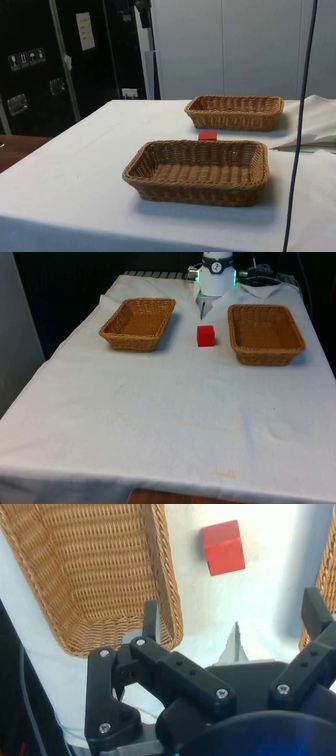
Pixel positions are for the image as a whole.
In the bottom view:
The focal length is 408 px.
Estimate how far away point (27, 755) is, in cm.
121.1
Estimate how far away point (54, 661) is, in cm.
75.0
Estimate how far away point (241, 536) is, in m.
0.562
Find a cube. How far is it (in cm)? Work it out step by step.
Position in the image: (223, 548)
Edges: (217, 524), (227, 572)
Span in the image = √((227 - 217)² + (572 - 524)²) = 49 px
Real span ≈ 6.4 cm
Distance from the camera = focal length × real span / span in the image = 408 × 6.4 / 49 = 53.3 cm
